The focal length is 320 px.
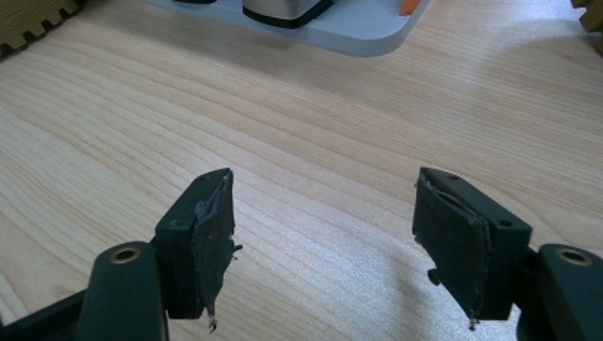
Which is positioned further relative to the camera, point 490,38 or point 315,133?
point 490,38

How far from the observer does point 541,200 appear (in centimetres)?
13.3

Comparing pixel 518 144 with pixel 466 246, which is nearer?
pixel 466 246

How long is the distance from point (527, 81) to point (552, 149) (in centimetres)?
4.4

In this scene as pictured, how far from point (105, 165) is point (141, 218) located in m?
0.05

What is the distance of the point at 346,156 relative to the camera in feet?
0.52

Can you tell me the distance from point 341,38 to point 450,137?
3.50 inches

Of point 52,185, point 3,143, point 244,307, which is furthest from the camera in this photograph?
point 3,143

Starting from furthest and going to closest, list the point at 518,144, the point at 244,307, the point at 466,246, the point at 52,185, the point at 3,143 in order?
the point at 3,143
the point at 52,185
the point at 518,144
the point at 244,307
the point at 466,246

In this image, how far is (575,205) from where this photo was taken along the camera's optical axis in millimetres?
131

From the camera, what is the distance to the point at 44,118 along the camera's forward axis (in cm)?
20.5

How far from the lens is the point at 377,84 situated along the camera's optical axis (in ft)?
0.60

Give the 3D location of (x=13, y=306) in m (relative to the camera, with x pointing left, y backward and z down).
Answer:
(0.126, -0.137, 0.060)

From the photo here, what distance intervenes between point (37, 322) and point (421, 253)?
120 millimetres

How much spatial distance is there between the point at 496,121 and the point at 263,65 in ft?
0.45

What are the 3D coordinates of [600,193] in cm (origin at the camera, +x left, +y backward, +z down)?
(-12.3, -13.2, 0.9)

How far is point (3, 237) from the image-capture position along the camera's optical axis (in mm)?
158

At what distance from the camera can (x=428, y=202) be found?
9.1cm

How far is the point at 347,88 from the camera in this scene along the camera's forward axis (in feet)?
0.60

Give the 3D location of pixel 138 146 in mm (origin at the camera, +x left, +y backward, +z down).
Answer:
(93, -180, -14)

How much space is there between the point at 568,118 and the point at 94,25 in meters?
0.33

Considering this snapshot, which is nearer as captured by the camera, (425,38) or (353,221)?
(353,221)

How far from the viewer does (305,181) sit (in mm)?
153
